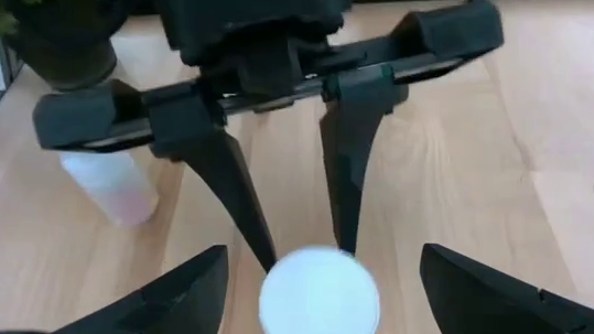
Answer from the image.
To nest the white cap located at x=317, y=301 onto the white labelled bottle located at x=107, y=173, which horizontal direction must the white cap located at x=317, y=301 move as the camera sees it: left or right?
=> left
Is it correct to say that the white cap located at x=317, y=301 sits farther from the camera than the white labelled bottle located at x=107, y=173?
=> no
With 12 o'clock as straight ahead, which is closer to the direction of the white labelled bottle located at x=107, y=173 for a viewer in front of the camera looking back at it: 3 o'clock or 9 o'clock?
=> 3 o'clock
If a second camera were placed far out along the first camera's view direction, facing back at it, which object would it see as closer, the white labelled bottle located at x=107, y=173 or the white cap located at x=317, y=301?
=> the white labelled bottle
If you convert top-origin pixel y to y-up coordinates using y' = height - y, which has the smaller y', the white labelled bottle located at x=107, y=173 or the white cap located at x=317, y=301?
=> the white cap
